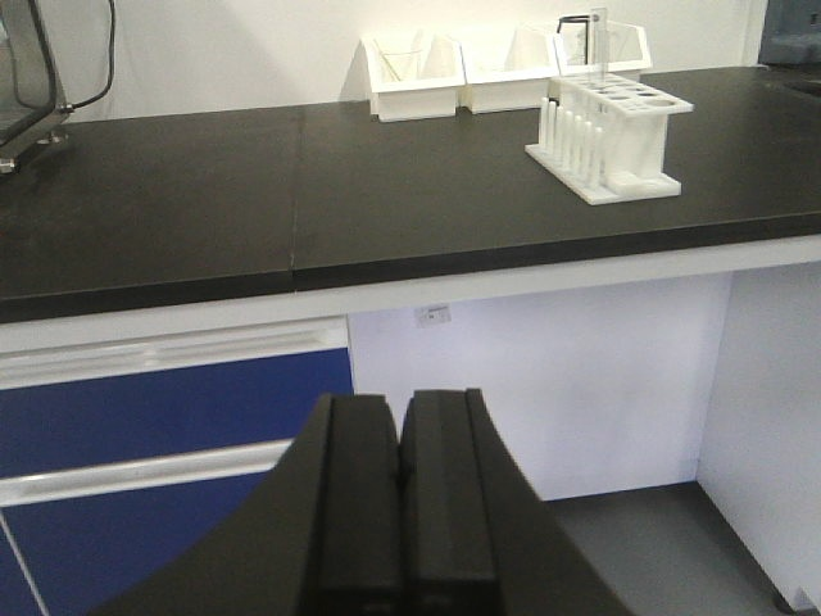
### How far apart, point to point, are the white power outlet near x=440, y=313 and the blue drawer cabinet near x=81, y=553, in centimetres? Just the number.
60.9

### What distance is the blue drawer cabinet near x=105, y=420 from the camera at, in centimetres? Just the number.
66.3

